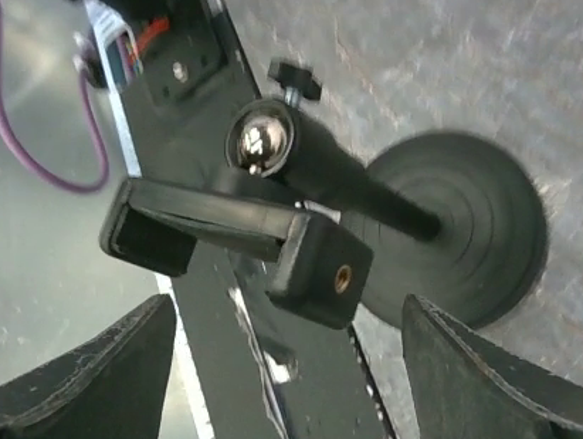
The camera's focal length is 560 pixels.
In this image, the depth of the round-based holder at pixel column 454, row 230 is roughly 29 centimeters.
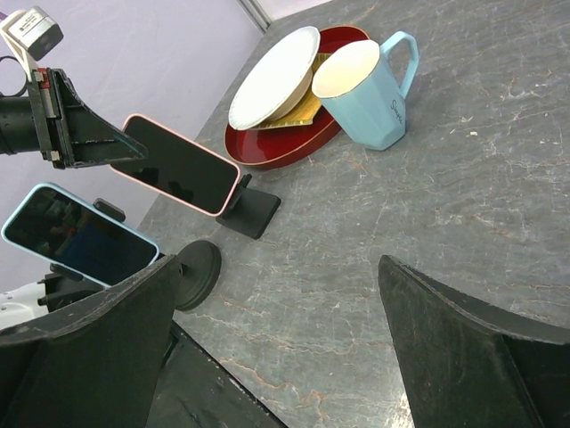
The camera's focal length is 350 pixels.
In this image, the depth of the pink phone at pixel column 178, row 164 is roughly 43 centimeters.
